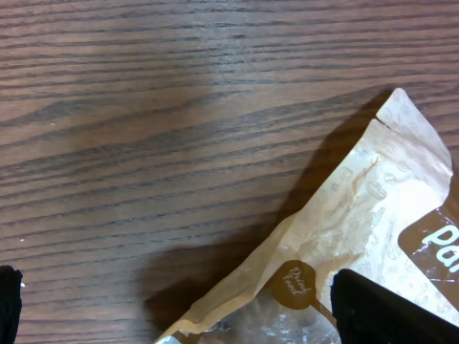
Relative to the gripper, the packet seen at (391, 224) is on the right.
In camera coordinates, the packet seen at (391, 224) has a depth of 13.5 cm.
